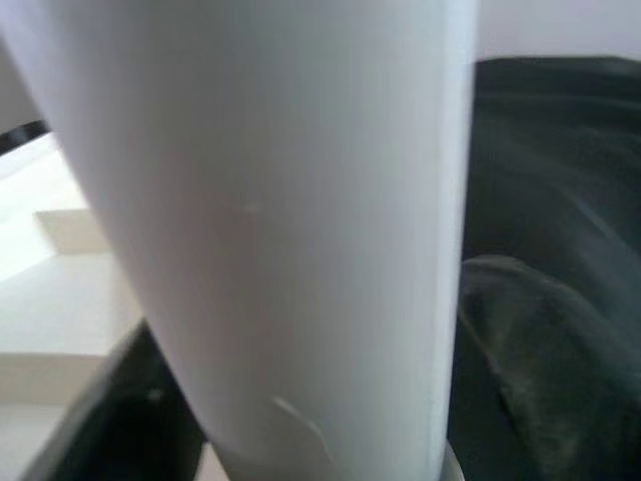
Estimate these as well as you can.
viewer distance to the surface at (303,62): 3.7 cm
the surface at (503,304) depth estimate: 7.1 cm
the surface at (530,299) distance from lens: 6.7 cm
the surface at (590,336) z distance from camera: 5.9 cm
